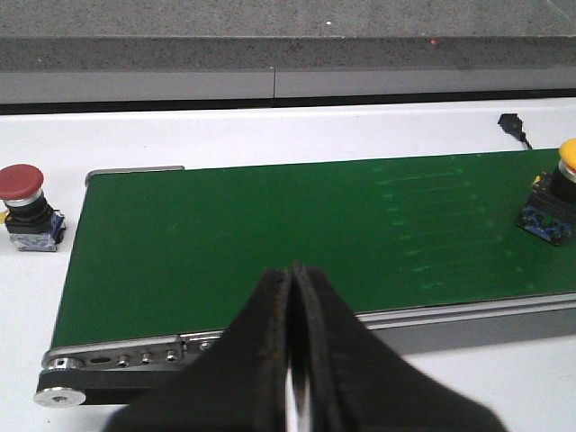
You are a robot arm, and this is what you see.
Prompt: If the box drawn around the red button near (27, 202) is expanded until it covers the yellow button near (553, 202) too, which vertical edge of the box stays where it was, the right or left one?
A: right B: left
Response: B

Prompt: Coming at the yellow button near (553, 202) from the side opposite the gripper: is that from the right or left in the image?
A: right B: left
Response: A

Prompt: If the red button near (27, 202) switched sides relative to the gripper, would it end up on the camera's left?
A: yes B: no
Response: B

